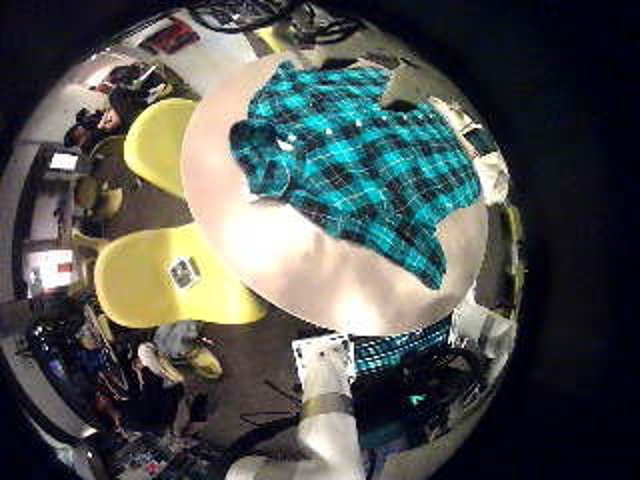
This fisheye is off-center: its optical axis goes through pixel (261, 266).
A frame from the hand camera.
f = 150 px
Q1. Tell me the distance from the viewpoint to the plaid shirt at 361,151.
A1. around 18.5 cm

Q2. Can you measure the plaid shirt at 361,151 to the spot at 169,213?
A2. around 168.7 cm

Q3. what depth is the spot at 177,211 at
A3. around 134.2 cm

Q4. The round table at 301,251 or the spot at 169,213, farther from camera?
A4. the spot at 169,213

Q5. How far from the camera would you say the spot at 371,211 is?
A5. around 19.0 cm

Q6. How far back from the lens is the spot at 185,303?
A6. around 74.0 cm

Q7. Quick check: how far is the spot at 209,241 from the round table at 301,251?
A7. around 18.3 cm

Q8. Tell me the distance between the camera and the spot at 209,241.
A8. around 29.6 cm

